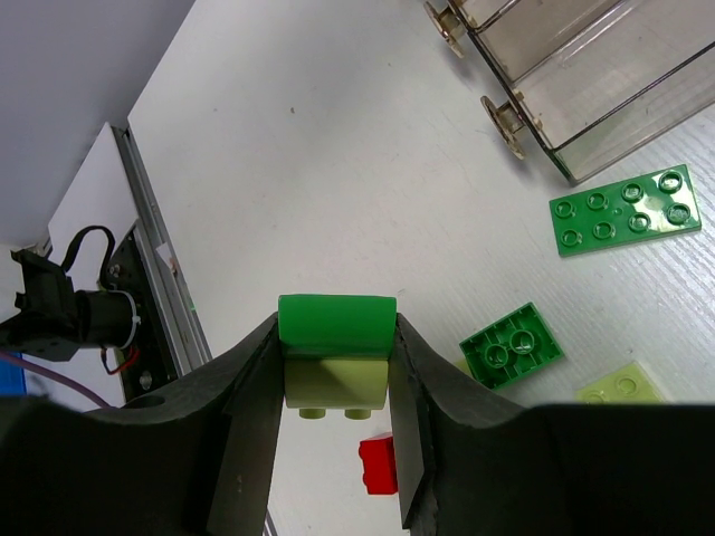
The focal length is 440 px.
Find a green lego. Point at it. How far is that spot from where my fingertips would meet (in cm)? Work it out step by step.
Where the fingertips would meet: pixel (339, 323), depth ≈ 14.9 cm
Green lego: pixel (651, 206), depth ≈ 21.5 cm
Forward = object depth − fingertip depth = 21.5 − 14.9 = 6.6 cm
Right of the fingertips ≈ 15.2 cm
Down from the fingertips ≈ -5.1 cm
Distance = √(forward² + right² + down²) = √(6.6² + 15.2² + (-5.1)²) = 17.3 cm
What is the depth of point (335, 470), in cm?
32.1
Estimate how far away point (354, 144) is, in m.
0.343
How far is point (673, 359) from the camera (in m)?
0.209
